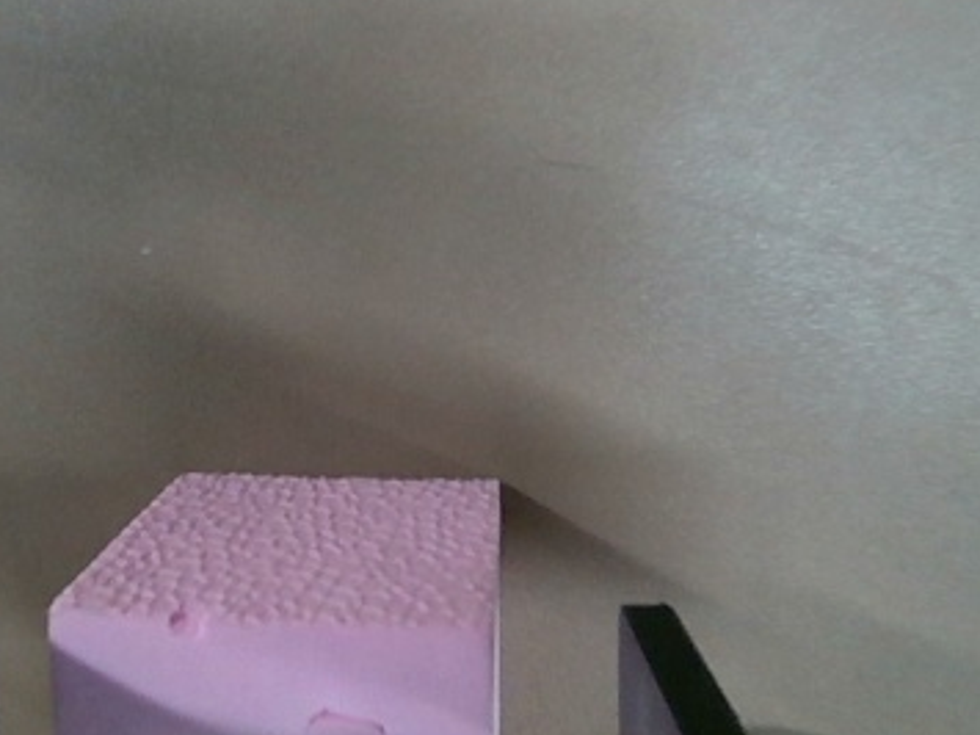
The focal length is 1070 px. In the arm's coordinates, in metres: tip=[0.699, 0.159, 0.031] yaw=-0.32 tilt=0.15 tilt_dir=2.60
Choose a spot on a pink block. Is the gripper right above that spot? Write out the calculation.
Pink block: pixel (277, 650)
Going straight down, the gripper lands at: (309, 622)
Gap right in the picture ≈ 0.002 m
Gap up in the picture ≈ 0.008 m, ignoring height (the point only appears below the landing spot because of the viewpoint)
Picture right, in the arm's axes = (cos(yaw), sin(yaw)) = (cos(-0.32), sin(-0.32)) = (0.949, -0.315)
Picture up, in the arm's axes = (-sin(yaw), cos(yaw)) = (0.315, 0.949)
Move = gap right × picture right + gap up × picture up = 0.002 × (0.949, -0.315) + 0.008 × (0.315, 0.949) = (0.004, 0.007) m
New position = tip + move = (0.699, 0.159) + (0.004, 0.007) = (0.703, 0.166) m
Length of the move = √(0.004² + 0.007²) = 0.008 m
Lined up (within 0.02 m)? 0.008 < 0.02, so yes
